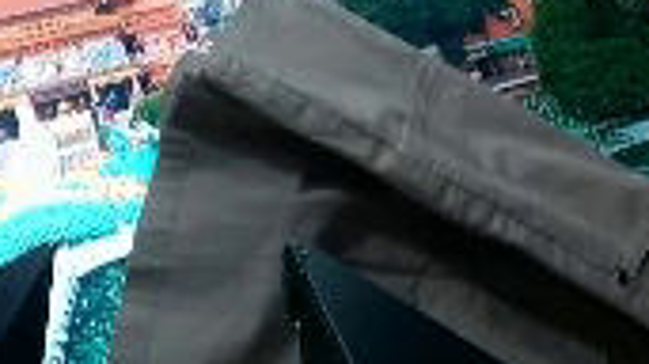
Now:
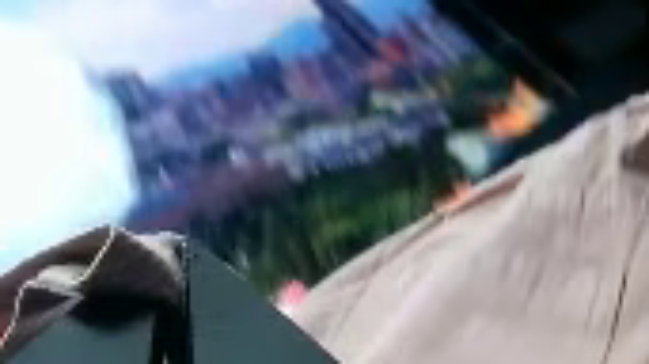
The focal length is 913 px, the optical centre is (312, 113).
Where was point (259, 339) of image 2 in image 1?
on the gripper
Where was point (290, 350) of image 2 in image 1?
on the gripper
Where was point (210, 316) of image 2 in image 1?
on the gripper
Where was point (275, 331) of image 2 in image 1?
on the gripper
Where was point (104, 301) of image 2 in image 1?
on the gripper
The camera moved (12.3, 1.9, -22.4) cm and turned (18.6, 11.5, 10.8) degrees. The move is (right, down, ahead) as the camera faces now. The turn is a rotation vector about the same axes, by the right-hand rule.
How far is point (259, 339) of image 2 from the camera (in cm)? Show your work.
In image 1: it moves with the camera, so can't triangulate
Depth ≈ 11.9 cm
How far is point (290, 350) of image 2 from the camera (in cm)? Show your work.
In image 1: it moves with the camera, so can't triangulate
Depth ≈ 11.6 cm
